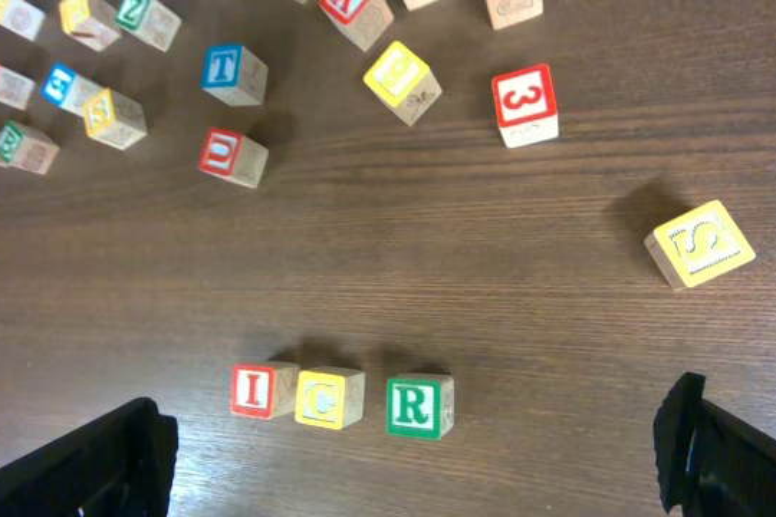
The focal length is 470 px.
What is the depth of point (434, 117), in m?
0.296
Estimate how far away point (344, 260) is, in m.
0.306
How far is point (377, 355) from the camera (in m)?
0.291
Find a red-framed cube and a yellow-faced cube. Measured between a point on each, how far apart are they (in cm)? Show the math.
Red-framed cube: at (262, 399), depth: about 28.2 cm
Yellow-faced cube: at (329, 389), depth: about 26.7 cm
Difference in the image plane: about 4.4 cm
Depth difference = 28.2 - 26.7 = 1.5 cm
Total distance = sqrt(difference in the image plane^2 + depth difference^2) = sqrt(4.4^2 + 1.5^2) = 4.6 cm
